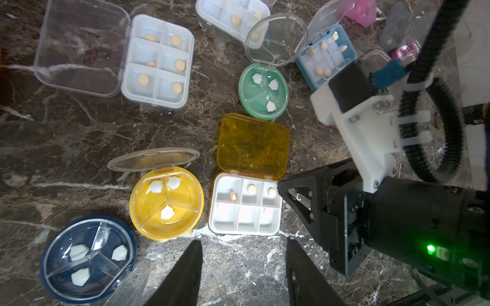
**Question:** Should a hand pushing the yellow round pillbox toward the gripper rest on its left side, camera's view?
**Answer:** yes

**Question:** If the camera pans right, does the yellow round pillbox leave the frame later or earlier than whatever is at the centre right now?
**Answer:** earlier

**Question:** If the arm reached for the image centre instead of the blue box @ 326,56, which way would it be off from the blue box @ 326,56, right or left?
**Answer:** left

